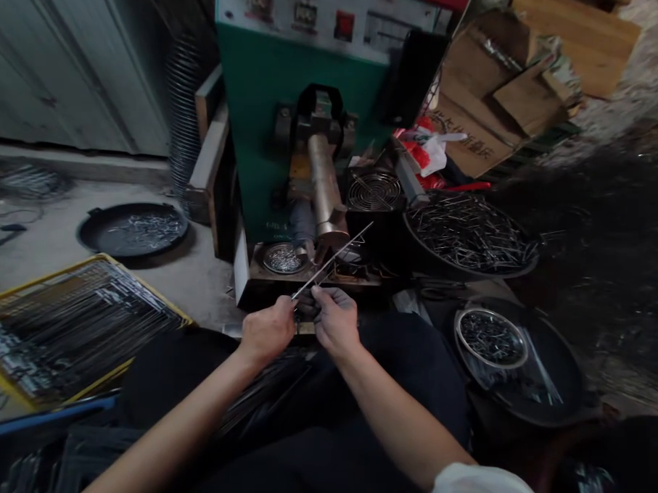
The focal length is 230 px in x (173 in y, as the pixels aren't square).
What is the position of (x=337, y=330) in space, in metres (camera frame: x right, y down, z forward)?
(0.012, 0.157, 0.324)

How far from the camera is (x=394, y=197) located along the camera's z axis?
2.045ft

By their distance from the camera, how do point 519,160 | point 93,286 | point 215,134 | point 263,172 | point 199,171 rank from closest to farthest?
point 199,171 → point 215,134 → point 263,172 → point 93,286 → point 519,160

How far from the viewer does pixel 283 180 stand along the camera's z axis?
0.616 m

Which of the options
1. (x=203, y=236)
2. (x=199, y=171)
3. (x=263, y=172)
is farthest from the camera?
(x=203, y=236)

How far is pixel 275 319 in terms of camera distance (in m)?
0.311

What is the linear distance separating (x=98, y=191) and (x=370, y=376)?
157.9cm

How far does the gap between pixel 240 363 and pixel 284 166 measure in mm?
545

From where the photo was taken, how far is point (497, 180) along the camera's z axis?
1410 mm

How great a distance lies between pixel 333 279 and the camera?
0.938 metres

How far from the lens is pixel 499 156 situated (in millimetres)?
957

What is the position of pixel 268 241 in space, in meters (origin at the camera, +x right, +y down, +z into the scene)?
(-0.256, -0.029, 0.971)

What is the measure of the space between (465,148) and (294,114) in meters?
0.826

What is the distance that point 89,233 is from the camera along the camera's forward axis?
3.347ft

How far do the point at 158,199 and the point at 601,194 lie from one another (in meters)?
2.383

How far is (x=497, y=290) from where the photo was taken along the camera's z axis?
0.855 m

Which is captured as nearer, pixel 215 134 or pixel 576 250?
pixel 215 134

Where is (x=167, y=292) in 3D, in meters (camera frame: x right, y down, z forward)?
(-0.708, 0.264, 0.999)

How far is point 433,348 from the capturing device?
1.436ft

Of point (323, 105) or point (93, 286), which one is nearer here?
point (323, 105)

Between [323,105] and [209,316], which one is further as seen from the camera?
[209,316]

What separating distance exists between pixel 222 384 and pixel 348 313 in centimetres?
19.7

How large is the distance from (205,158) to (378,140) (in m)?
0.373
